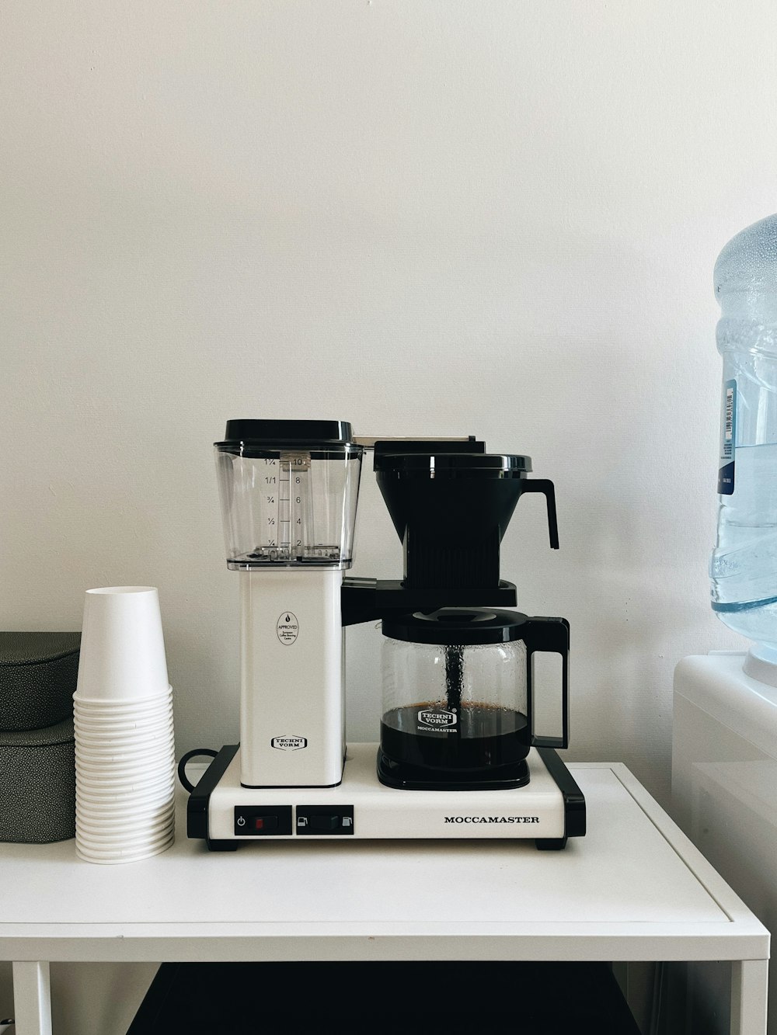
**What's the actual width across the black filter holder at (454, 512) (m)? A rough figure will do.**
0.14 m

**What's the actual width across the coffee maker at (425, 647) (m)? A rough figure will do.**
0.33 m

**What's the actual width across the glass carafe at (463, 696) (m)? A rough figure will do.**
0.17 m

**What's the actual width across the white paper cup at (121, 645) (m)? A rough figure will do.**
0.09 m

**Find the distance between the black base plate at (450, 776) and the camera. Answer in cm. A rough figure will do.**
93 cm

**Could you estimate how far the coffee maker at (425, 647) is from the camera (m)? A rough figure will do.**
0.99 m

